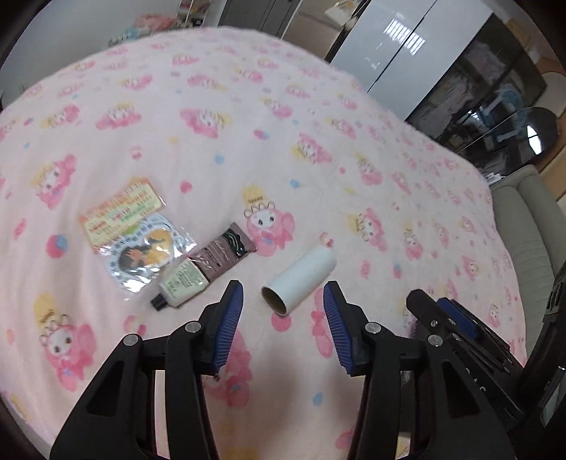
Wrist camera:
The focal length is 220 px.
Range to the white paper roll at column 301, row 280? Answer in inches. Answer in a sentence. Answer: The depth of the white paper roll at column 301, row 280 is 9.4 inches.
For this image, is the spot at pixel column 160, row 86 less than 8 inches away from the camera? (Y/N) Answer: N
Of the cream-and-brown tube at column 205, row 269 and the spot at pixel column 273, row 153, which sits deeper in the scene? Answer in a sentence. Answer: For the cream-and-brown tube at column 205, row 269 versus the spot at pixel column 273, row 153, the deeper object is the spot at pixel column 273, row 153.
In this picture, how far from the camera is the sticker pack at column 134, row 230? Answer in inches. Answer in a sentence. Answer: The estimated depth of the sticker pack at column 134, row 230 from the camera is 8.2 inches.
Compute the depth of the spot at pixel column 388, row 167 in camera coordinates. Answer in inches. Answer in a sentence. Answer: The z-distance from the camera to the spot at pixel column 388, row 167 is 21.3 inches.
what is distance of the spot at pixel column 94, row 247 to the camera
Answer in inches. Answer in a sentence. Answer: The camera's distance to the spot at pixel column 94, row 247 comes out to 6.9 inches.
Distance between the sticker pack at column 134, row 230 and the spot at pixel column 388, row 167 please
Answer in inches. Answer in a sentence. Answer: Measured point to point, the sticker pack at column 134, row 230 and the spot at pixel column 388, row 167 are 23.6 inches apart.
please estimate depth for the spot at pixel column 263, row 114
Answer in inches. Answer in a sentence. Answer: From where the picture was taken, the spot at pixel column 263, row 114 is about 16.6 inches away.
